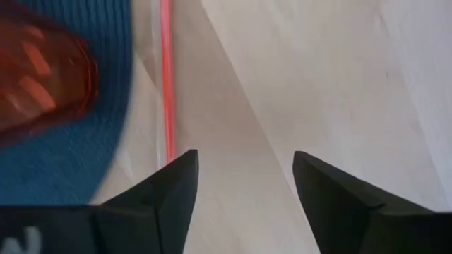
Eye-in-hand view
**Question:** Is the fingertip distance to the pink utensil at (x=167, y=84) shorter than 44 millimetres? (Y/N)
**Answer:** N

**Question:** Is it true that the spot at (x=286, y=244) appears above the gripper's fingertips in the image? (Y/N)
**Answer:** N

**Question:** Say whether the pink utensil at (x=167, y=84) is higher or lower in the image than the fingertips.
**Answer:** higher

